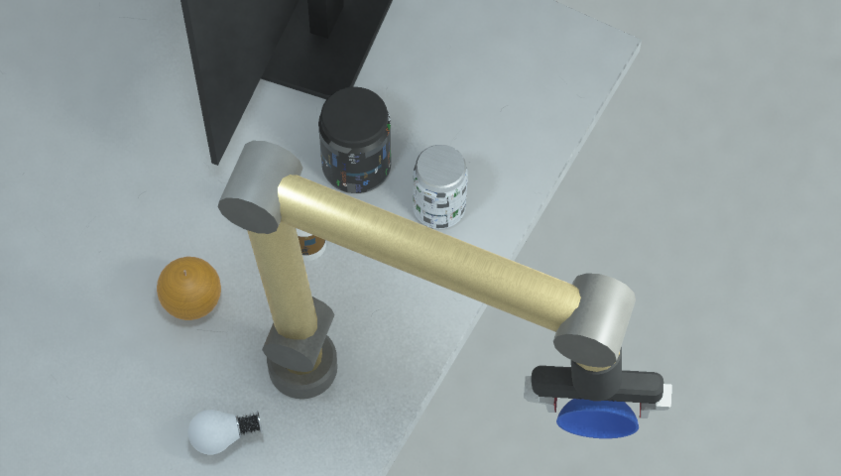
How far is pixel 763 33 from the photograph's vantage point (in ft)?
10.654

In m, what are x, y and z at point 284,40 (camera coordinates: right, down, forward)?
(-0.175, -0.254, 2.201)

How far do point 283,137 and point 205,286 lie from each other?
10.15 inches

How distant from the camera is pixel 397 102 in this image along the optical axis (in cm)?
217.0

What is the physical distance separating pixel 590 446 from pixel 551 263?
1.136 ft

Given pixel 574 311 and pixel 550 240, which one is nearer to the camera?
pixel 574 311

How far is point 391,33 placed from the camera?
7.284 ft

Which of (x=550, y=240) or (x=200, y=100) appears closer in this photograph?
(x=200, y=100)

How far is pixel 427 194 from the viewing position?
2.012 m

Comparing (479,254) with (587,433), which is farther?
(587,433)

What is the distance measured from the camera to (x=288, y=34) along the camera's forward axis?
7.237 ft

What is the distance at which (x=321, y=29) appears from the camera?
219.0 cm

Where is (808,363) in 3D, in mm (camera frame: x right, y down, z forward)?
(662, 214, 2926)

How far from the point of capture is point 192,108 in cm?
216.3

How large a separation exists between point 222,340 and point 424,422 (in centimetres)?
90.9

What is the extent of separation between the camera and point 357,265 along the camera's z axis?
206.1cm

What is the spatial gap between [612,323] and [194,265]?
0.597m
